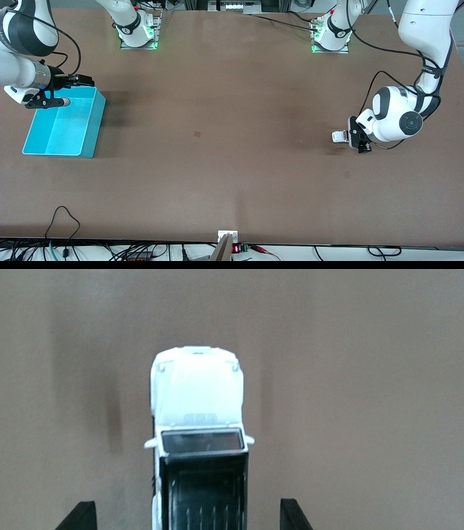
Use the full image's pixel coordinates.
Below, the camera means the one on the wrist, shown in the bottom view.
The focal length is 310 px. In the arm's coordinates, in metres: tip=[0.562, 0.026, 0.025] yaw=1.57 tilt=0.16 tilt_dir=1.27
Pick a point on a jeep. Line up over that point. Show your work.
Jeep: pixel (197, 458)
Where the gripper would land: (190, 506)
Error right in the image ≈ 0.003 m
Error up in the image ≈ 0.032 m
Image right, in the arm's axes = (cos(yaw), sin(yaw)) = (cos(1.57), sin(1.57)) = (0.001, 1.000)
Image up, in the arm's axes = (-sin(yaw), cos(yaw)) = (-1.000, 0.001)
Move = error right × image right + error up × image up = 0.003 × (0.001, 1.000) + 0.032 × (-1.000, 0.001) = (-0.032, 0.003) m
New position = tip + move = (0.562, 0.026) + (-0.032, 0.003) = (0.530, 0.029) m
Distance to move = √((-0.032)² + 0.003²) = 0.032 m
Lined up before the move (within 0.02 m)? 0.032 ≥ 0.02, so no
